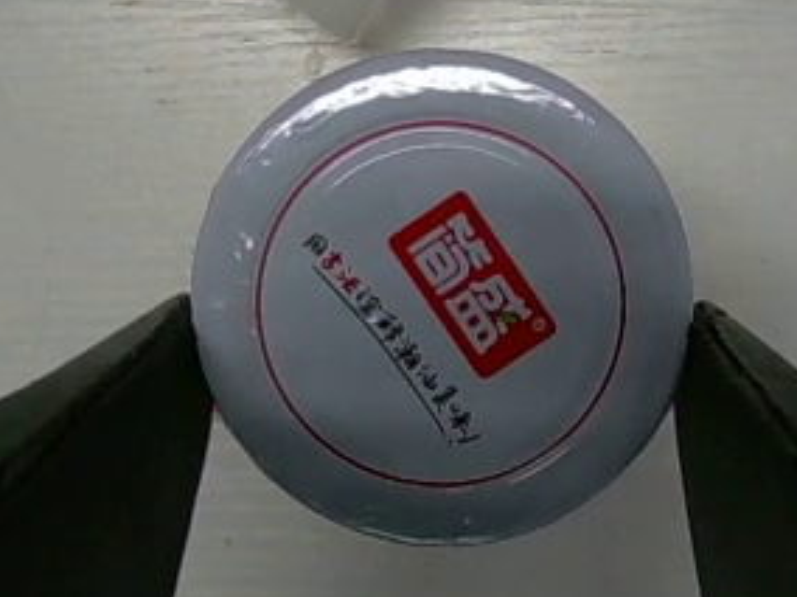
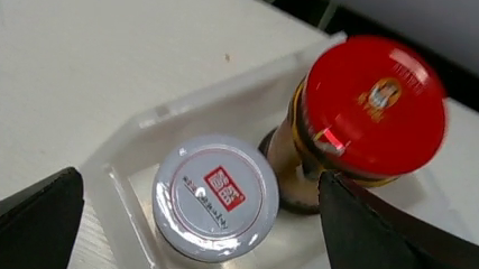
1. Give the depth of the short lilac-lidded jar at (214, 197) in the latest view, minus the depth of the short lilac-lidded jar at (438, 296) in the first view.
3.1 inches
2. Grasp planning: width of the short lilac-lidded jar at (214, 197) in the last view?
2.4 inches
